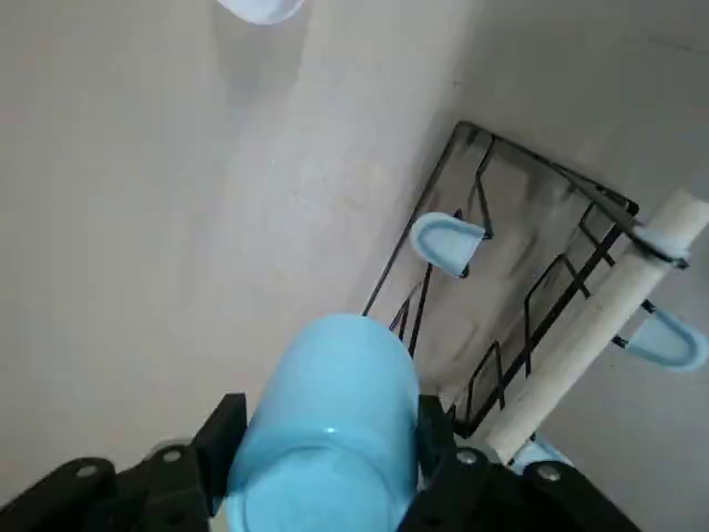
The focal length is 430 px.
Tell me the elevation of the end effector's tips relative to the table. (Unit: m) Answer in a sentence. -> The tips are 0.191 m up.
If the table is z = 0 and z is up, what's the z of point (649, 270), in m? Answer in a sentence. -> Its height is 0.181 m.
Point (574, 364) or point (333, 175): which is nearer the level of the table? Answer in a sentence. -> It's point (333, 175).
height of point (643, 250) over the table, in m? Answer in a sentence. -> Its height is 0.179 m.
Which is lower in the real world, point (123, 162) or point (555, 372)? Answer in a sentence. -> It's point (123, 162).
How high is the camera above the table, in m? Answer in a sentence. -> It's 0.315 m up.
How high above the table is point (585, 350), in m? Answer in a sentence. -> Its height is 0.182 m.
